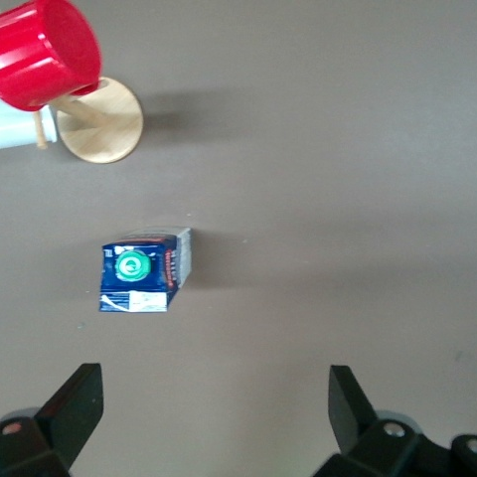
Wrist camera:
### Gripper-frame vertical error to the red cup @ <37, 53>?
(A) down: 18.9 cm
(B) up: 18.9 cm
B

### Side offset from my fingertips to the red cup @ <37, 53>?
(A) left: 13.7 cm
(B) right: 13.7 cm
A

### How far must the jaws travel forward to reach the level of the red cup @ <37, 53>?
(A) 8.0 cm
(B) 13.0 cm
B

